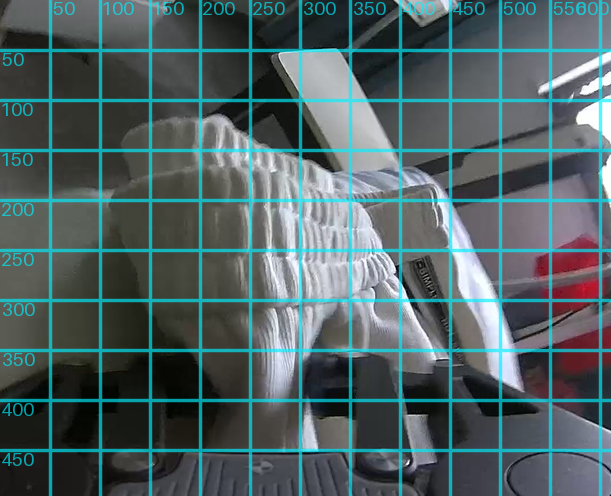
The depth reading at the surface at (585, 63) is 1.20 m.
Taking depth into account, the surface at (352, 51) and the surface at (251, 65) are 0.42 m apart.
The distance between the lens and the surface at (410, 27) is 1.39 m.
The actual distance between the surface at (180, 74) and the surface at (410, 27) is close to 0.84 m.
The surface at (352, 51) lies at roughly 1.46 m from the camera.
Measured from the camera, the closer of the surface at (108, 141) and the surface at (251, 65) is the surface at (108, 141).
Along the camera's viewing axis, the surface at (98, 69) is 0.98 m out.
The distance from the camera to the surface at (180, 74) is 1.25 m.
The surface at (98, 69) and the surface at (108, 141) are 0.23 m apart.
